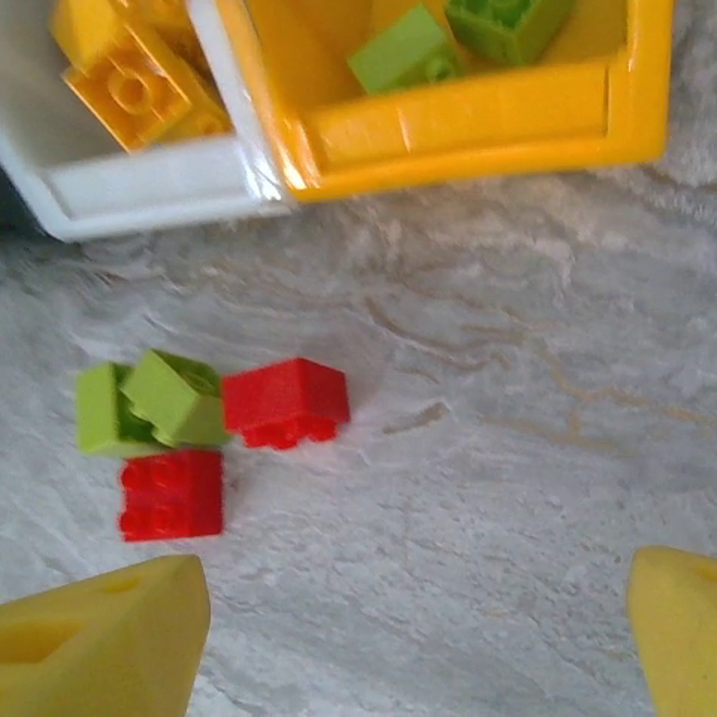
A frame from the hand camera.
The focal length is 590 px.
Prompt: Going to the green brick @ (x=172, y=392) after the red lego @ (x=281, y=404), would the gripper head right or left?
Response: left

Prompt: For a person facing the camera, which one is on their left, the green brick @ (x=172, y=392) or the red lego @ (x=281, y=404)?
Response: the red lego

